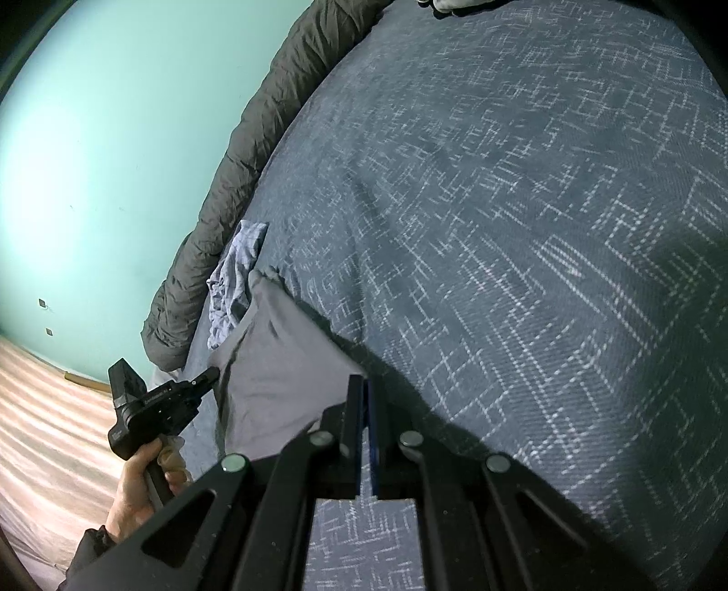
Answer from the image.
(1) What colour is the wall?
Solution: The wall is pale turquoise green.
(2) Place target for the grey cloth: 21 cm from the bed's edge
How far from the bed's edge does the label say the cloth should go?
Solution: 21 cm
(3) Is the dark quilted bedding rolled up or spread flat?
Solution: It is bunched into a long roll along the edge of the bed.
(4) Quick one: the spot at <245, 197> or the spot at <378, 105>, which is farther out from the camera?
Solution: spot at <245, 197>
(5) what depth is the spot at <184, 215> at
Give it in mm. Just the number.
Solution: 965
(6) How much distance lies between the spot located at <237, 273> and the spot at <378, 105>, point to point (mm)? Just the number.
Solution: 308
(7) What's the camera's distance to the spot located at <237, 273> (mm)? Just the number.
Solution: 396
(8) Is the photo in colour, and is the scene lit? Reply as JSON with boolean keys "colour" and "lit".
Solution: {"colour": true, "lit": true}
